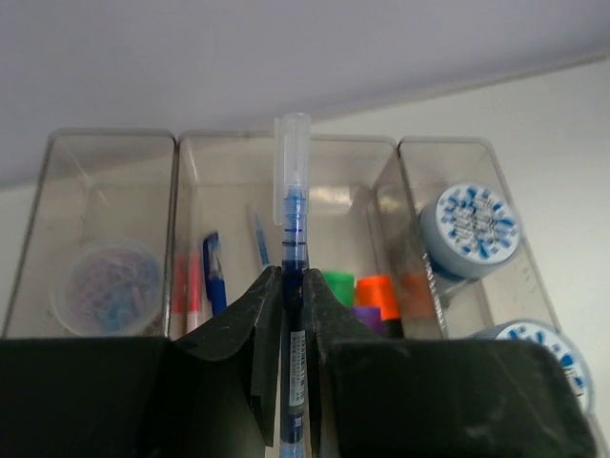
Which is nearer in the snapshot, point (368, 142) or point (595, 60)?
point (368, 142)

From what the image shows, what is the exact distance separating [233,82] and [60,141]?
127mm

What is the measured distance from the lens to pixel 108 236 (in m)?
0.274

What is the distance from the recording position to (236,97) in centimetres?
30.3

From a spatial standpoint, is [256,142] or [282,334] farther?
[256,142]

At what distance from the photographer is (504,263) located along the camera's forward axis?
0.776 ft

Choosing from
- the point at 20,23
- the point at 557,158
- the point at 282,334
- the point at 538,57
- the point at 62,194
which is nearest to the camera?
the point at 282,334

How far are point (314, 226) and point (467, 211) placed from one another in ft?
0.382

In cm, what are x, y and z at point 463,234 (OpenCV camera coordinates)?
(9.9, 0.0, 23.7)

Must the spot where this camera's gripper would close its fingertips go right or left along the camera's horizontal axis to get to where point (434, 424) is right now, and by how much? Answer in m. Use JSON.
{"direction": "right", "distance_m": 0.016}

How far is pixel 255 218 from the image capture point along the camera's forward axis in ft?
0.975

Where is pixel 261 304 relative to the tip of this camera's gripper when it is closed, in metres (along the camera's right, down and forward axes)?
(-0.007, 0.003, -0.048)

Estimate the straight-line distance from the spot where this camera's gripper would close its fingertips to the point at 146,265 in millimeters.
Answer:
118

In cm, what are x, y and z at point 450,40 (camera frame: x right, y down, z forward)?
(13.3, -18.1, 34.5)

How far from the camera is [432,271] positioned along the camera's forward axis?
0.255 meters

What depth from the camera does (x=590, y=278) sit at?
1.056ft

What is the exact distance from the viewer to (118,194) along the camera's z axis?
0.290 metres

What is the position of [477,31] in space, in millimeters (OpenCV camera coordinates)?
(160, -192, 348)

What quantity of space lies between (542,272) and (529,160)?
4.81 inches

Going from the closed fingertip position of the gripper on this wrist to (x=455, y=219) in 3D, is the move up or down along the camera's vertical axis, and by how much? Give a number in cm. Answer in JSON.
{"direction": "up", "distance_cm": 2.6}

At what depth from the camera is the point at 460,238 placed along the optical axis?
0.771ft

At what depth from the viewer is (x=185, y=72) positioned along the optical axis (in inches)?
10.36

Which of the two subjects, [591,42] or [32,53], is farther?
[591,42]

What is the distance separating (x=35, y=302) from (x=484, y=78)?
46.3 cm

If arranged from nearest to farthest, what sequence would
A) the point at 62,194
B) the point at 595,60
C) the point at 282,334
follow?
the point at 282,334
the point at 62,194
the point at 595,60

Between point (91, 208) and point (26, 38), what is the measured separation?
0.386ft

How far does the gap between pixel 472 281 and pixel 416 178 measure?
0.107 m
